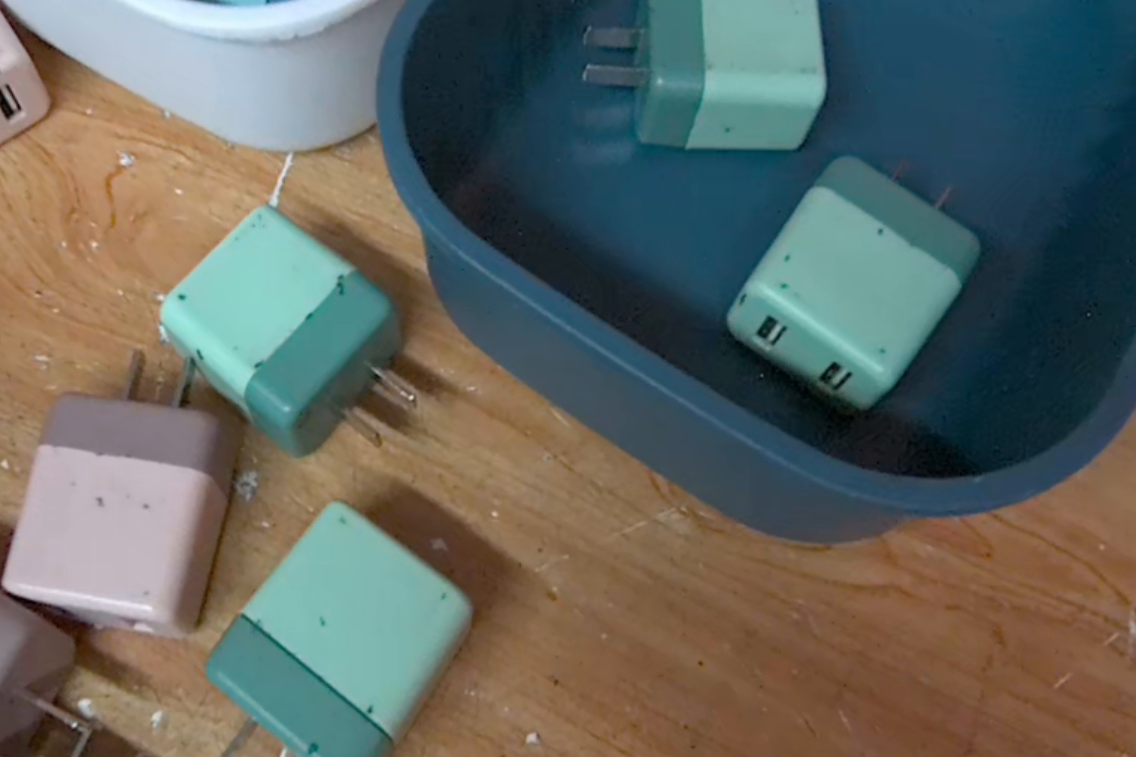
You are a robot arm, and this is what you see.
[request] Does the mint green plug at [865, 268] measure less than 2 cm from side to side? Reply YES or NO.
[reply] NO
